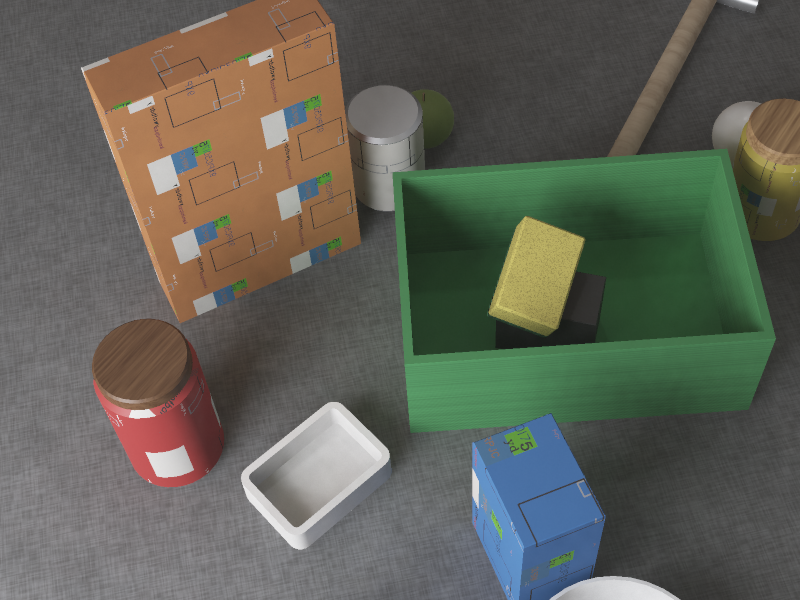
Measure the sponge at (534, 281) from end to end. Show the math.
Real size ≈ 9.3 cm
Opposite edges: (519, 328), (553, 226)
Size in the image = √((553 - 519)² + (328 - 226)²) = 108 px
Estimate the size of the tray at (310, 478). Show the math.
Real size ≈ 11.5 cm
Opposite edges: (265, 517), (368, 430)
Size in the image = √((368 - 265)² + (517 - 430)²) = 135 px
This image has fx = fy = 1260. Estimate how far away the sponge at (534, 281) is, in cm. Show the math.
Depth = focal length · real size / size in the image = 1260 · 9.3 / 108 = 108.5 cm
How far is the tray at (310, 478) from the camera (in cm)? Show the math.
Depth = focal length · real size / size in the image = 1260 · 11.5 / 135 = 107.3 cm
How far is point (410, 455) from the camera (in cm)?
110.4
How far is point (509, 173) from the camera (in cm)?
112.5
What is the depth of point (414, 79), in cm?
135.0
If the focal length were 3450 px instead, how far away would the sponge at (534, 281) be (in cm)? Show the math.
Depth = focal length · real size / size in the image = 3450 · 9.3 / 108 = 297.1 cm
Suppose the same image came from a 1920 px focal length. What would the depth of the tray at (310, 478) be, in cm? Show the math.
Depth = focal length · real size / size in the image = 1920 · 11.5 / 135 = 163.6 cm
